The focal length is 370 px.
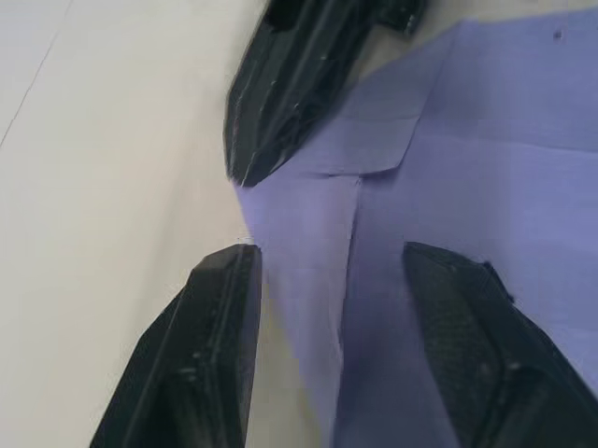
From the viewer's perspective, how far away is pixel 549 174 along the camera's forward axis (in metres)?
0.100

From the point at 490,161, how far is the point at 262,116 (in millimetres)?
68

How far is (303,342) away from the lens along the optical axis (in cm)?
9.8

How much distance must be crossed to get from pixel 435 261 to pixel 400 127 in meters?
0.052

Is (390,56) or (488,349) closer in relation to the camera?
(488,349)

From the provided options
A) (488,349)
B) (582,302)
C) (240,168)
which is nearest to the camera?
(488,349)

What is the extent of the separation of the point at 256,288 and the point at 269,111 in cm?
5.5

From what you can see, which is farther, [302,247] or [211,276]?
[302,247]

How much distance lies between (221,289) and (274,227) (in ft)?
0.158

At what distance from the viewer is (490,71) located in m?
0.114

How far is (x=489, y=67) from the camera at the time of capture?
114 mm

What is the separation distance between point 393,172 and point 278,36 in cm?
5.2

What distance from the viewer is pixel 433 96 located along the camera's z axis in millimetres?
117

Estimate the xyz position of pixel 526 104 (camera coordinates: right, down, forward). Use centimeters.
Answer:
(6.7, -3.5, 10.7)

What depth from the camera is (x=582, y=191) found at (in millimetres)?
96

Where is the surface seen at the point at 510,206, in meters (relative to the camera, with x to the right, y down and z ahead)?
(0.058, -0.005, 0.101)

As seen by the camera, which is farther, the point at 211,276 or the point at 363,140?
the point at 363,140

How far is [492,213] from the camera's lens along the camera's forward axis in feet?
0.334

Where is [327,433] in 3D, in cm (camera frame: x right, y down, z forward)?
(0.6, 4.8, 8.4)

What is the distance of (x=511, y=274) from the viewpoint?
0.311 ft

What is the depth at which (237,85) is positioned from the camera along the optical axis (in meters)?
0.117

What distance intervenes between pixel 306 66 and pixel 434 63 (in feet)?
0.152

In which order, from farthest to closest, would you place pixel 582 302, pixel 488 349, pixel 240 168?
pixel 240 168, pixel 582 302, pixel 488 349
